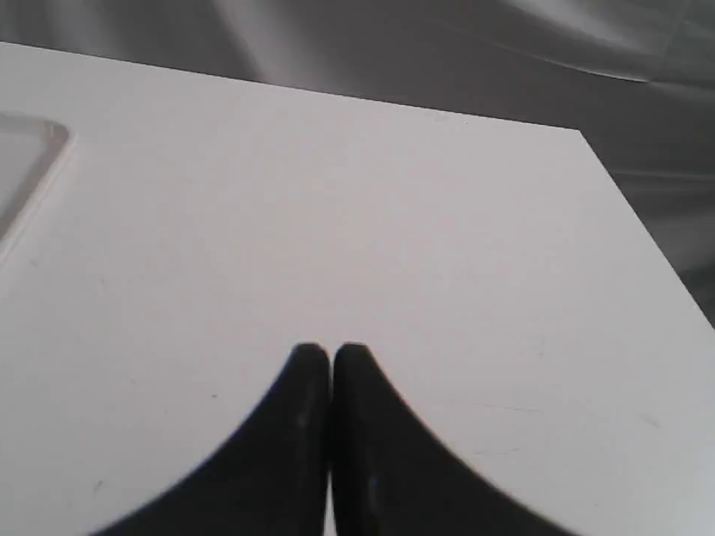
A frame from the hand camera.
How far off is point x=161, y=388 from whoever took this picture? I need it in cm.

approx. 33.2 centimetres

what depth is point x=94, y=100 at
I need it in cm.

approx. 55.1 centimetres

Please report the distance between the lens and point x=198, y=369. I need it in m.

approx. 0.347 metres

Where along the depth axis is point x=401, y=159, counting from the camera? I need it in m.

approx. 0.594 metres

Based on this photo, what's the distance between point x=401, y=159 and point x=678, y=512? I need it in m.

approx. 0.354 metres

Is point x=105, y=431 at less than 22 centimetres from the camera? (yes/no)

no

